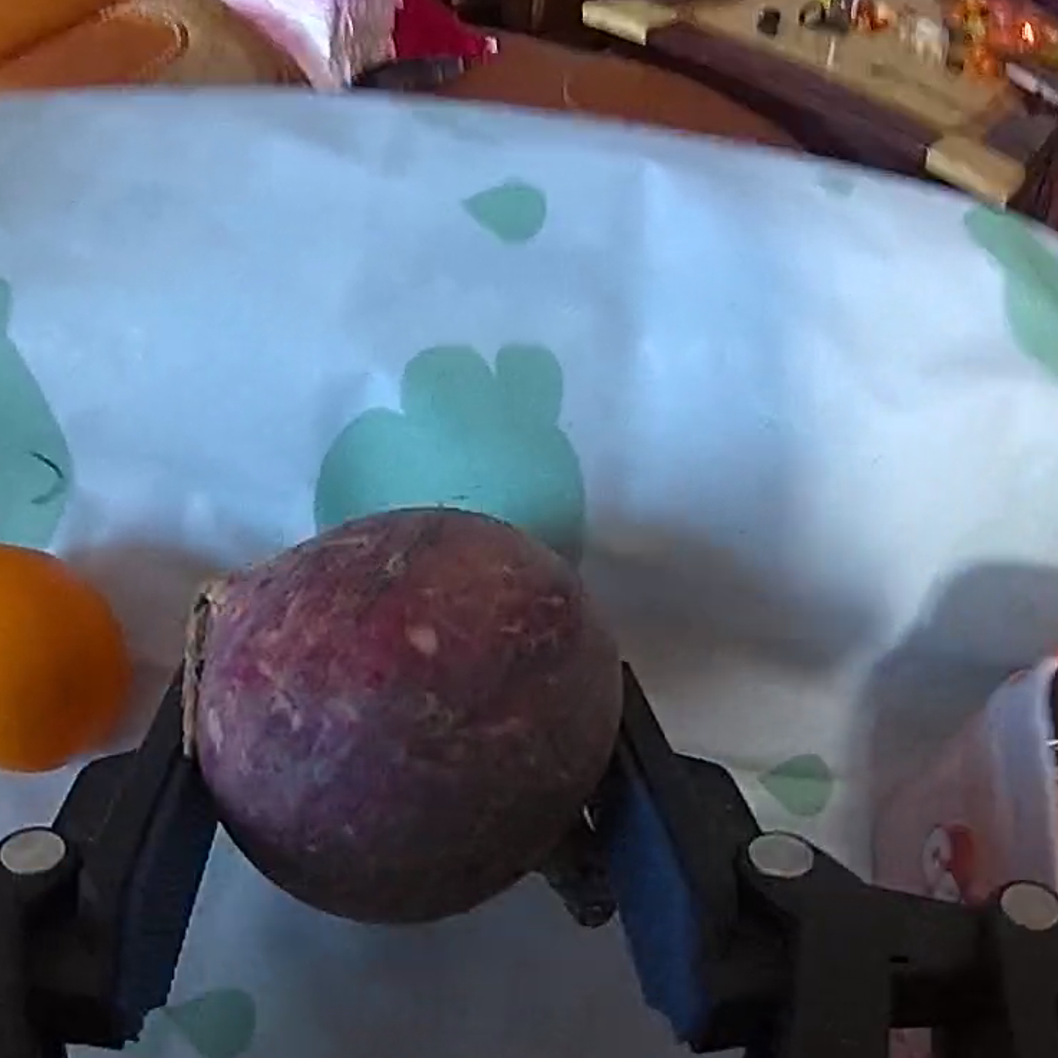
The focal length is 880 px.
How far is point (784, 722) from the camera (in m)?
0.136
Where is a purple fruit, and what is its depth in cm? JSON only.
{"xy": [401, 695], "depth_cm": 8.1}
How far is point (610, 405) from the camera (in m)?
0.133
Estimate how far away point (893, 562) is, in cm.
12.5
